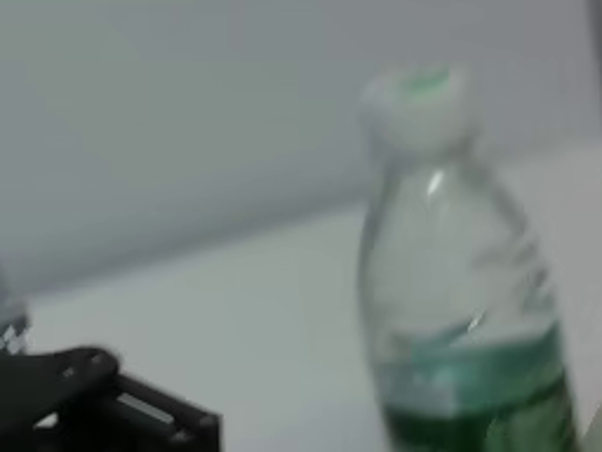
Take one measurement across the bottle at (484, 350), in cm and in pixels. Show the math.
True size: about 5.6 cm
Opposite edges: (373, 371), (560, 336)
Size in pixels = sqrt((560 - 373)^2 + (371 - 336)^2) = 190 px
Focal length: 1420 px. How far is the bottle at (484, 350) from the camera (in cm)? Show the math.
Distance = focal length * true size / size in pixels = 1420 * 5.6 / 190 = 41.9 cm
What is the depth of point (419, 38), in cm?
87.2
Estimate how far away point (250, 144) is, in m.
0.872
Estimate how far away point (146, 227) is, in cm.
87.4
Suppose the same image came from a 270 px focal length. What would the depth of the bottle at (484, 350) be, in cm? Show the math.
Distance = focal length * true size / size in pixels = 270 * 5.6 / 190 = 8.0 cm
